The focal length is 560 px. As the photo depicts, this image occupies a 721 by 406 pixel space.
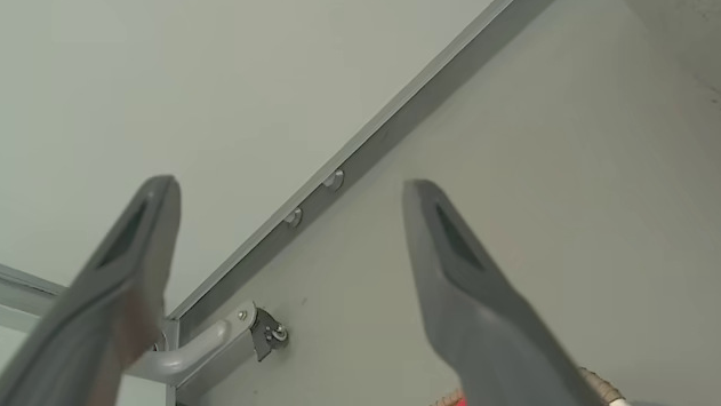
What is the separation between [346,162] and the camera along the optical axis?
0.909 m

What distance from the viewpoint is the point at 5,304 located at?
0.761 metres

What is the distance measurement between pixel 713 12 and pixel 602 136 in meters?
0.336

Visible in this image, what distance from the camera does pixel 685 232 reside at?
0.524m

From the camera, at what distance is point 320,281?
0.844 metres

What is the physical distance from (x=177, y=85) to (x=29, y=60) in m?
0.176

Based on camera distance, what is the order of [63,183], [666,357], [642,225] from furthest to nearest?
[63,183], [642,225], [666,357]

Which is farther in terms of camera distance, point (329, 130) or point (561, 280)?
point (329, 130)

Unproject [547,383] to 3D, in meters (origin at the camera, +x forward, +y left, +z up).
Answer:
(0.073, -0.022, -0.021)

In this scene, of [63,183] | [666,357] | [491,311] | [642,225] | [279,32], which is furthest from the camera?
[63,183]

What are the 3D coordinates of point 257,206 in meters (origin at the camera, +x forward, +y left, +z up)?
(0.838, 0.155, -0.006)

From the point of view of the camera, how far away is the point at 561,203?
24.32 inches

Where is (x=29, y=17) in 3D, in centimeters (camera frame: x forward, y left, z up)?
(55.5, 36.5, 20.4)

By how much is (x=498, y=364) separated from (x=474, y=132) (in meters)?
0.687

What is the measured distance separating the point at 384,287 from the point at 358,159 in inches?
9.18

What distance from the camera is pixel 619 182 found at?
0.583 meters

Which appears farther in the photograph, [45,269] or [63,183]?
[45,269]

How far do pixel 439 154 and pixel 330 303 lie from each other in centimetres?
25.6

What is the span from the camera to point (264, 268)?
96.4cm

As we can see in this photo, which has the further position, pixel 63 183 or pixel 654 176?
pixel 63 183

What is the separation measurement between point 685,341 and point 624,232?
107mm

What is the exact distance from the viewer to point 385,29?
0.683 m

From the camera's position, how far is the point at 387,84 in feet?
2.429
